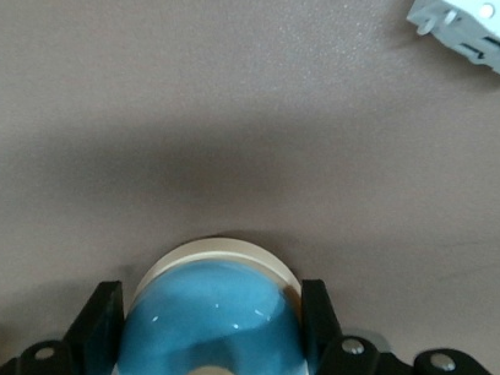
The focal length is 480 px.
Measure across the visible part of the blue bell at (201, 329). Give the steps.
Physical size ≈ 5.2 cm
Opposite edges: (125, 329), (300, 329)
Apparent size = 300 - 125 = 175 px
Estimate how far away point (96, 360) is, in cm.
12.7
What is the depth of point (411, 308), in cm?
16.8
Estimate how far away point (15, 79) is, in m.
0.169
